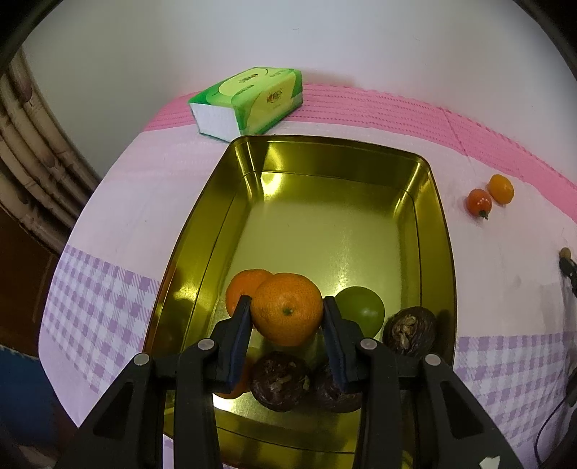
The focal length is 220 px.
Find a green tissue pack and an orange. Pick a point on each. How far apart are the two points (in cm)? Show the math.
Green tissue pack: at (247, 103), depth ≈ 20.7 cm
Orange: at (287, 302), depth ≈ 10.0 cm
Difference across the image ≈ 18.8 cm
Depth difference = 20.7 − 10.0 = 10.7 cm
Straight-line distance = √(difference across the image² + depth difference²) = √(18.8² + 10.7²) = 21.6 cm
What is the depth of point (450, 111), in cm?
28.0
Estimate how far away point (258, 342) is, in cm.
14.5
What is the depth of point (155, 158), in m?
0.266
